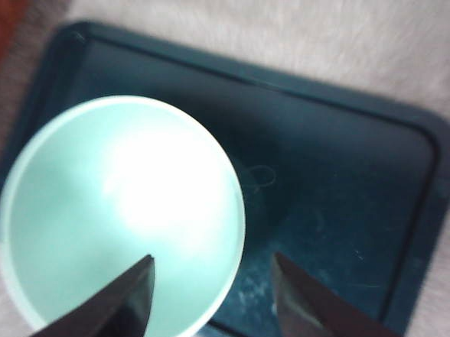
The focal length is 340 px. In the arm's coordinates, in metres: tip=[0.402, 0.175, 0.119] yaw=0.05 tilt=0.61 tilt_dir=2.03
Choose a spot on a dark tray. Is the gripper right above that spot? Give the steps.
Dark tray: pixel (344, 168)
Where the gripper would land: (229, 261)
Error right in the picture ≈ 0.055 m
Error up in the picture ≈ 0.050 m
Picture right, in the arm's axes = (cos(yaw), sin(yaw)) = (cos(0.05), sin(0.05)) = (0.999, 0.050)
Picture up, in the arm's axes = (-sin(yaw), cos(yaw)) = (-0.050, 0.999)
Move = error right × picture right + error up × picture up = 0.055 × (0.999, 0.050) + 0.050 × (-0.050, 0.999) = (0.052, 0.053) m
Goal = tip + move = (0.402, 0.175) + (0.052, 0.053) = (0.454, 0.228) m
Length of the move = √(0.052² + 0.053²) = 0.074 m
Lined up (within 0.02 m)? 0.074 ≥ 0.02, so no
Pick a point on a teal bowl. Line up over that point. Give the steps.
Teal bowl: pixel (122, 179)
Where the gripper would land: (229, 261)
Error right in the picture ≈ -0.076 m
Error up in the picture ≈ 0.046 m
Picture right, in the arm's axes = (cos(yaw), sin(yaw)) = (cos(0.05), sin(0.05)) = (0.999, 0.050)
Picture up, in the arm's axes = (-sin(yaw), cos(yaw)) = (-0.050, 0.999)
Move = error right × picture right + error up × picture up = -0.076 × (0.999, 0.050) + 0.046 × (-0.050, 0.999) = (-0.078, 0.042) m
Goal = tip + move = (0.402, 0.175) + (-0.078, 0.042) = (0.324, 0.217) m
Length of the move = √((-0.078)² + 0.042²) = 0.089 m
Lined up before the move (within 0.02 m)? 0.089 ≥ 0.02, so no
